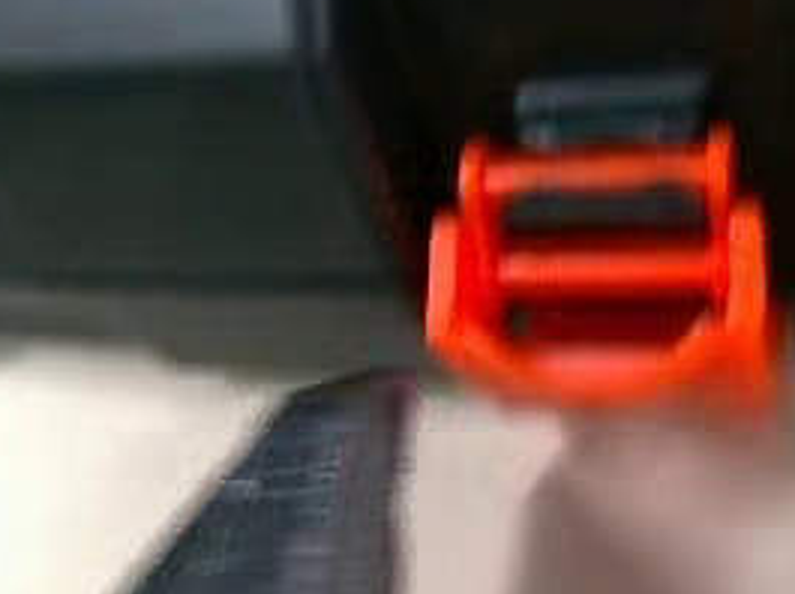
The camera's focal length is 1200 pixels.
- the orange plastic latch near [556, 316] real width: 0.027 meters
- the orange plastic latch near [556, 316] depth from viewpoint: 0.106 meters
